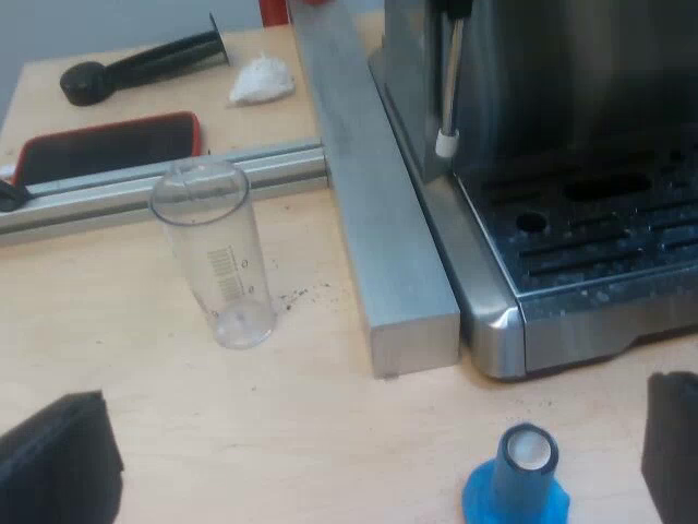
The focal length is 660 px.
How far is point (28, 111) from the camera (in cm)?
62.7
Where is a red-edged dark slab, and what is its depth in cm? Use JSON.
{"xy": [109, 147], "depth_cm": 55.9}
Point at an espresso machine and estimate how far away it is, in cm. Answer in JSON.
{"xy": [588, 229], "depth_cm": 38.7}
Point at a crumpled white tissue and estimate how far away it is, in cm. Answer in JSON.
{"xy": [262, 82], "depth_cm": 59.6}
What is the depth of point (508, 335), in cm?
35.3
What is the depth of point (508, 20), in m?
0.36
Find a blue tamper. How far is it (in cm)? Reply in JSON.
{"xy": [518, 483], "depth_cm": 28.2}
